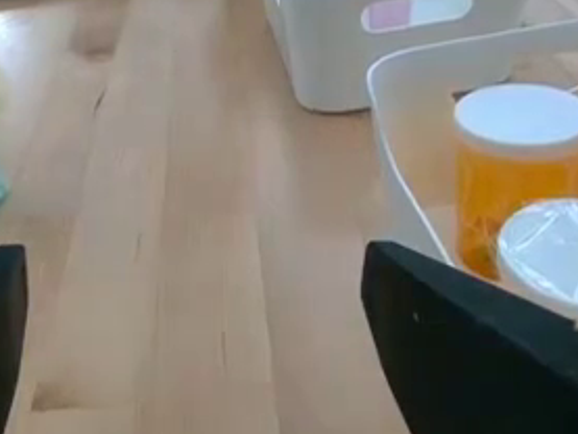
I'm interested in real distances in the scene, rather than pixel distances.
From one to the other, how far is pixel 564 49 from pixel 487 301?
0.786 ft

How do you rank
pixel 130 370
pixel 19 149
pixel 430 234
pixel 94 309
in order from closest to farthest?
pixel 430 234 → pixel 130 370 → pixel 94 309 → pixel 19 149

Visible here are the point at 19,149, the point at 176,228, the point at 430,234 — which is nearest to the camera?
the point at 430,234

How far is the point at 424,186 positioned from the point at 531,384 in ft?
0.778

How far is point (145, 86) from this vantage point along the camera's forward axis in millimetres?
468

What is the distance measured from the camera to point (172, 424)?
25.1 centimetres

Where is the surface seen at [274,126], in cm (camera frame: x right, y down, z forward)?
(-1.0, -5.5, 41.1)

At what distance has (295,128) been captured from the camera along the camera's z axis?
407 mm

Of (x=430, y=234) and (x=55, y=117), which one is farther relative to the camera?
(x=55, y=117)

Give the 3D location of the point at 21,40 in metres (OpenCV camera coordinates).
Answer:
(-0.239, -0.158, 0.568)

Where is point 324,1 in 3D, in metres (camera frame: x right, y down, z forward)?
(0.018, -0.115, 0.365)

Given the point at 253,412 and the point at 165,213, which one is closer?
the point at 253,412

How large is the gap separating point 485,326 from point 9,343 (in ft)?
0.197

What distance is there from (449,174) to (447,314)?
226mm

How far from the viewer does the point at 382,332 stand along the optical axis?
0.107 metres

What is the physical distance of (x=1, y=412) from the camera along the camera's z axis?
0.087 metres

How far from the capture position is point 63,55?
1.728ft

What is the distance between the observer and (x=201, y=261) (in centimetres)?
32.0

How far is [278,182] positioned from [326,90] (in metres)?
0.072

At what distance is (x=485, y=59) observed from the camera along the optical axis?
291mm

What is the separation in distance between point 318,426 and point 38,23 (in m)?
0.489

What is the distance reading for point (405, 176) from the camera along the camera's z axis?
0.301m
